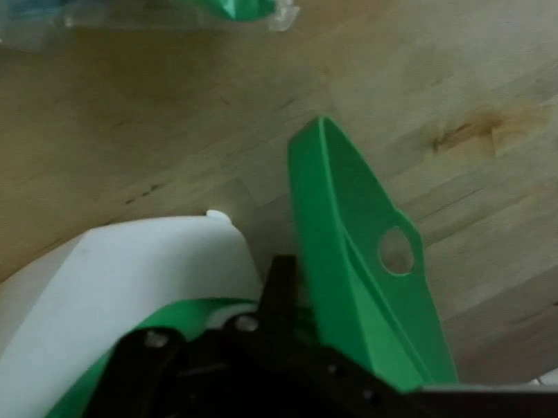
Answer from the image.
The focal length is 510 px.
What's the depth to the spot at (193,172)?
I'd estimate 23.9 cm.
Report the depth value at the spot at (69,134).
It's roughly 21.5 cm from the lens.
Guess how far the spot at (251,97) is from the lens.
About 22.1 cm.
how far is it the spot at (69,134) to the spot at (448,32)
That's roughly 16.6 cm.
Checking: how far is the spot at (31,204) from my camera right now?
The camera is 23.2 cm from the spot at (31,204).
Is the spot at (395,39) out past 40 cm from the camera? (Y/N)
N
